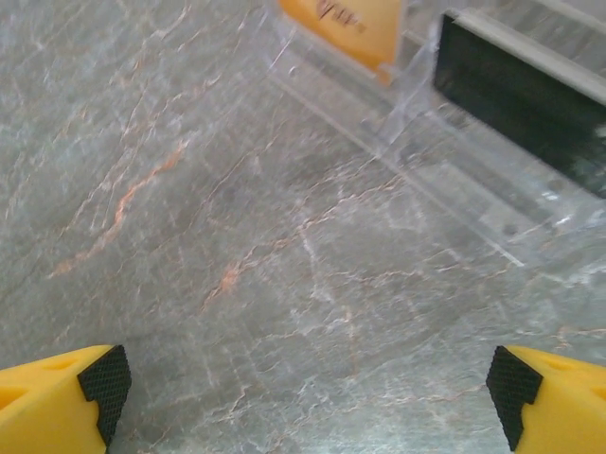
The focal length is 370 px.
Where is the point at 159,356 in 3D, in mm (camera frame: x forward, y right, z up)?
(270, -108, -97)

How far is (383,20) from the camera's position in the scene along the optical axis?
159mm

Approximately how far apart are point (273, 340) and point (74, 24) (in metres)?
0.323

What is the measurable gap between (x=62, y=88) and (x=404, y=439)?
1.252 ft

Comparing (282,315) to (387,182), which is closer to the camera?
(387,182)

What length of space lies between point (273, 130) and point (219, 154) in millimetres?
44

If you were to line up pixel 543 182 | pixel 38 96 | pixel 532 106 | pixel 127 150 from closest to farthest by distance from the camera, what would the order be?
pixel 532 106, pixel 543 182, pixel 127 150, pixel 38 96

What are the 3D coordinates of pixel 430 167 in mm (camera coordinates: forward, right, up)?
(205, 68, 31)

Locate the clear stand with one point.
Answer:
[454,170]

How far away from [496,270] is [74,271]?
1.036 ft

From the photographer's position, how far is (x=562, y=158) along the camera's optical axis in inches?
5.66

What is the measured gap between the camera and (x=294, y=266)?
23.4cm

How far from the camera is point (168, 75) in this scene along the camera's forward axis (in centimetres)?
28.1

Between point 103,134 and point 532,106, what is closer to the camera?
point 532,106

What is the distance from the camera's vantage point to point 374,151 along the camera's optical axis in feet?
0.716

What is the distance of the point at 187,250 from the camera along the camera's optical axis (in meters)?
0.266

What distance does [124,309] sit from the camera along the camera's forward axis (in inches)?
11.19

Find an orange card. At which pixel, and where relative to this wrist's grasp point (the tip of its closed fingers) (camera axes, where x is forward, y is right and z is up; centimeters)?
[349,24], offset (8.3, 2.0, 13.1)

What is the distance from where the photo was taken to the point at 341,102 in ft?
0.744
